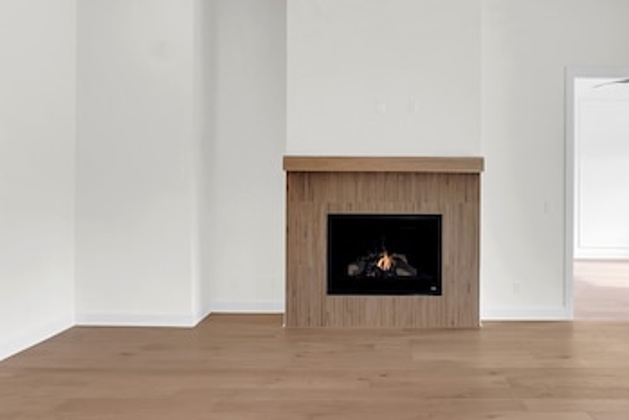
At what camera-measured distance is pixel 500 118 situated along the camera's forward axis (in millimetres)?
4564

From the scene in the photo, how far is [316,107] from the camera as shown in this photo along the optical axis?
451 cm

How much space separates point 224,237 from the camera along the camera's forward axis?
16.8 feet

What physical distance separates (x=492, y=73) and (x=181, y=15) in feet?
8.86

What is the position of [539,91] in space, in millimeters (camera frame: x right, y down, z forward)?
(2011, -1059, 4511)

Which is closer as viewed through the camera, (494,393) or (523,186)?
(494,393)

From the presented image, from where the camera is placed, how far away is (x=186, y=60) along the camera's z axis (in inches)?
180

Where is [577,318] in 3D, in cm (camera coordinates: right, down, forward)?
(237, 97, 456)

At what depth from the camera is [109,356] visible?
390 centimetres

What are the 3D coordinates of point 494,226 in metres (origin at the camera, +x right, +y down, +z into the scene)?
(1.61, 0.14, 4.60)

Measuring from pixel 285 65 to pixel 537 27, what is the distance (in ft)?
7.48

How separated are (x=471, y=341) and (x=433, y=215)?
1088mm

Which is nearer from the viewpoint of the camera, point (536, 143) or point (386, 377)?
point (386, 377)

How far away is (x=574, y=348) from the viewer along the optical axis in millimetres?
3665

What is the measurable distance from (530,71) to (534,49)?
7.7 inches

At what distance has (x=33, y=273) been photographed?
426 cm

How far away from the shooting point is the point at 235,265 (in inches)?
202

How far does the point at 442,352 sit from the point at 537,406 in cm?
106

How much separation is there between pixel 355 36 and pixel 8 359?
11.3ft

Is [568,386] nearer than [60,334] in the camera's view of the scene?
Yes

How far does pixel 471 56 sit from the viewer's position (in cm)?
435
